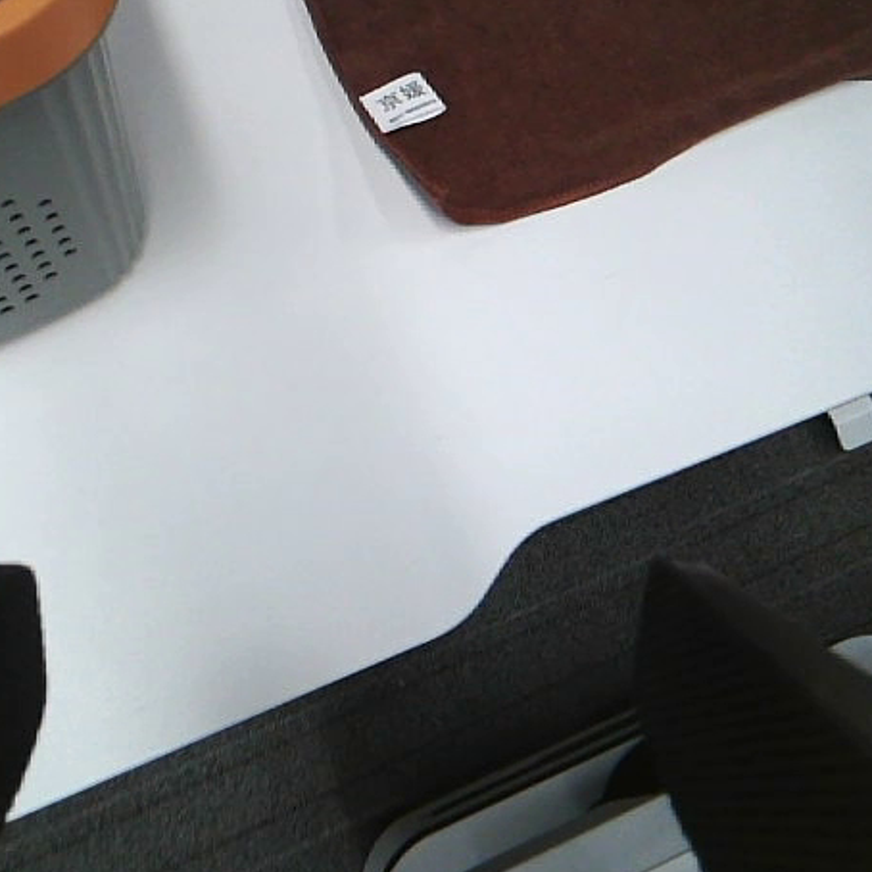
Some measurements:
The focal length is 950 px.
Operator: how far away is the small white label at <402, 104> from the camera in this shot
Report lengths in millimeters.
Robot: It's roughly 445 millimeters from the lens.
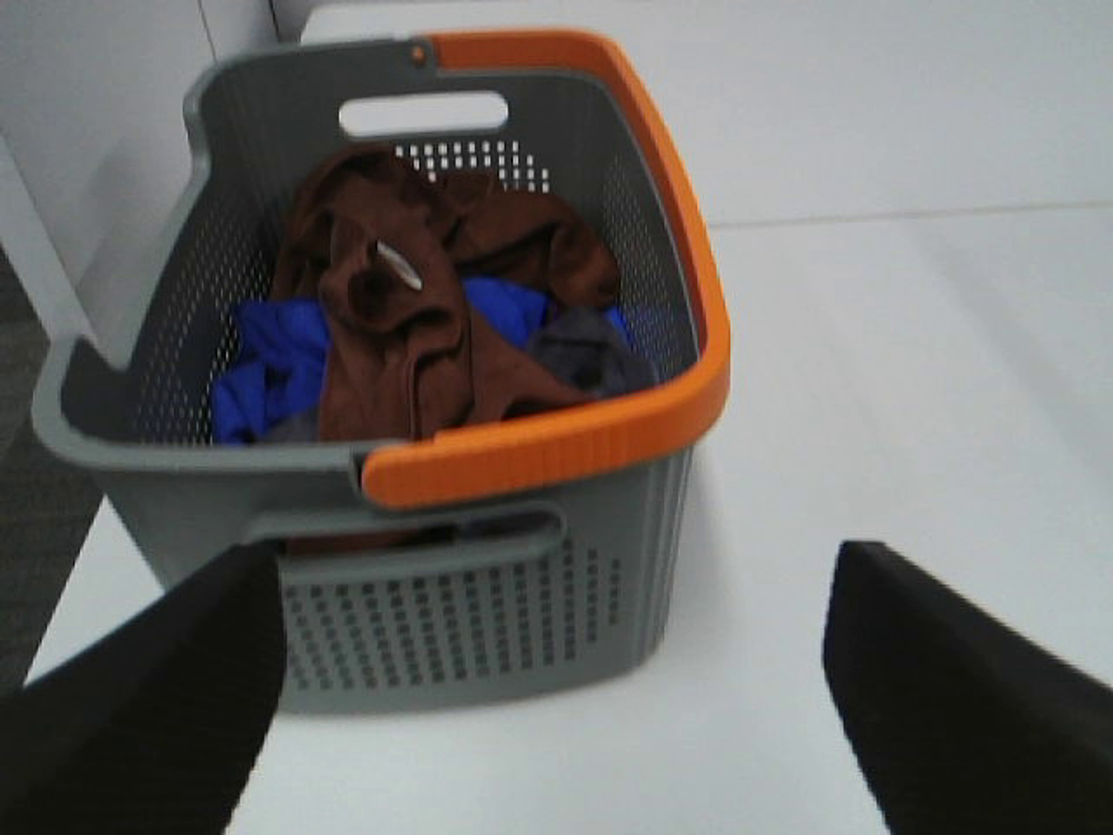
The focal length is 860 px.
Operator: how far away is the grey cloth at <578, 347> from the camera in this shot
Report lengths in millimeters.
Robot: It's roughly 516 millimeters from the lens.
